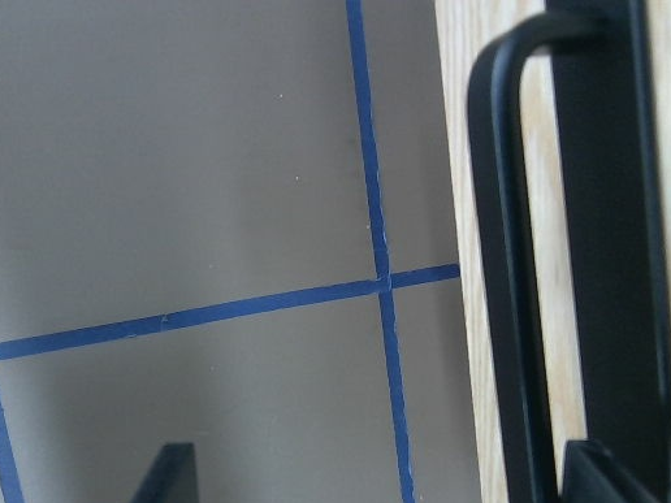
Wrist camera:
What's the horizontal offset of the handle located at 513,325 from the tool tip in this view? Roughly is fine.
27 mm to the right

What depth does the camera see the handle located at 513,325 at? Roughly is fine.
~129 mm

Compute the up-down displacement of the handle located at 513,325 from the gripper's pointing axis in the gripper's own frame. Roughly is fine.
41 mm up

